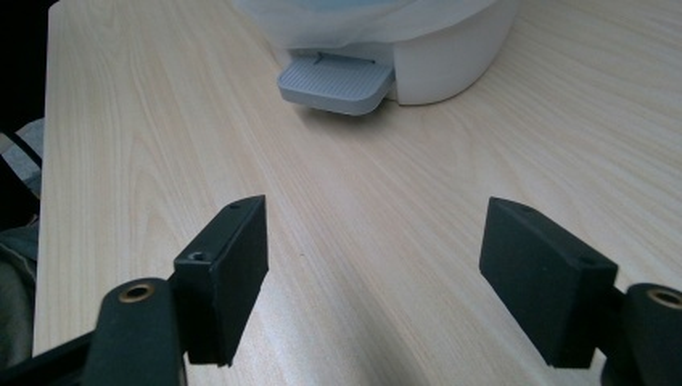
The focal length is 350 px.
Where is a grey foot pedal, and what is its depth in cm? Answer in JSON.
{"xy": [336, 86], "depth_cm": 20.1}
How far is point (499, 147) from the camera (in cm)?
19.3
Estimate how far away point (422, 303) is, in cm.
15.0
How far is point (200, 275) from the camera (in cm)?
6.5
